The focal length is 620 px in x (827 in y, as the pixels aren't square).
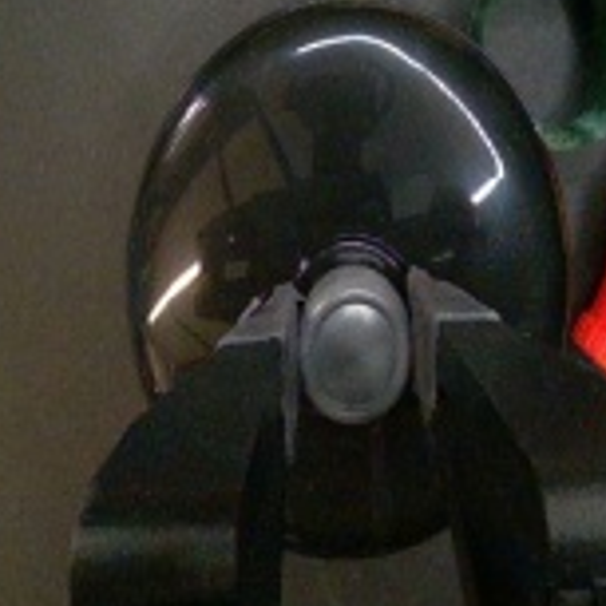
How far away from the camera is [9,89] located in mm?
191

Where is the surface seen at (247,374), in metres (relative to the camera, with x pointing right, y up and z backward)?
(-0.009, -0.008, -0.101)

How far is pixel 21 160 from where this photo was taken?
19.6cm

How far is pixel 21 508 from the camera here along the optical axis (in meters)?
0.22

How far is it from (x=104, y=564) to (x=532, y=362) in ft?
0.21

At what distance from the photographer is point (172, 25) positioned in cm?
18.7

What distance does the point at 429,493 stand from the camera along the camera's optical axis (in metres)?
0.15

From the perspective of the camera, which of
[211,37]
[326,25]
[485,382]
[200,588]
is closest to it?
[200,588]

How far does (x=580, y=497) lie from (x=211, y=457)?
4.5cm

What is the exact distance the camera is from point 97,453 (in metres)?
0.22

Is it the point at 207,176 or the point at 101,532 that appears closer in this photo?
the point at 101,532

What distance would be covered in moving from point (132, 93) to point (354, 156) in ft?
0.28

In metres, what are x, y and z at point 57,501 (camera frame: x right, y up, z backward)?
(-0.085, -0.051, -0.222)

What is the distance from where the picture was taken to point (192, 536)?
7.4 centimetres

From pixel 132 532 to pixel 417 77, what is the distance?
95 millimetres

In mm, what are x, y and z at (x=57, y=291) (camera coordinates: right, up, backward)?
(-80, 3, -206)

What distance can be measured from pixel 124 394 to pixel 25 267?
0.04m

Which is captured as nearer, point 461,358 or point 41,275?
point 461,358

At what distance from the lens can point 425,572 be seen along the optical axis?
240 mm

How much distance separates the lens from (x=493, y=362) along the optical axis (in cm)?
9.9

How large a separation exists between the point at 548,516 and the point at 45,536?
0.649 ft

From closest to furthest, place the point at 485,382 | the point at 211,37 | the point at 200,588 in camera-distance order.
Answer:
the point at 200,588 < the point at 485,382 < the point at 211,37

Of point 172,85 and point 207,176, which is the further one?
point 172,85
